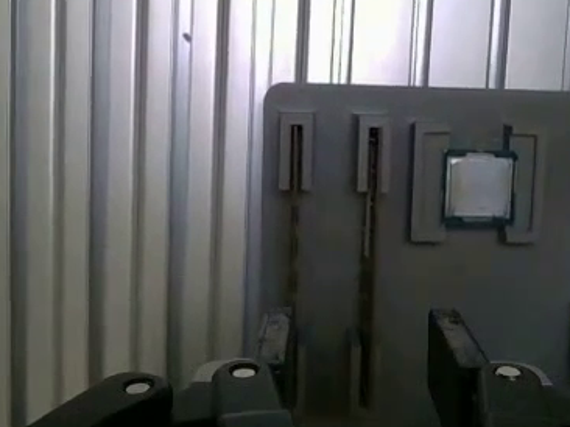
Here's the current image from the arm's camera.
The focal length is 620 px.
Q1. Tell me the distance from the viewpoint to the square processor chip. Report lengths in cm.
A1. 29.6 centimeters

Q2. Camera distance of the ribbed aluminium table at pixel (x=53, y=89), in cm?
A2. 30.3 centimeters

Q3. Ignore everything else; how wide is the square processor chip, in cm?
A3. 3.4 centimeters

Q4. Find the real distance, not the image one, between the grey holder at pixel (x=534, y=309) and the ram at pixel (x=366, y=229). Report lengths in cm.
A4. 9.8 centimeters

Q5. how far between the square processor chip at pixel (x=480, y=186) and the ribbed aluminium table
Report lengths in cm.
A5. 21.4 centimeters

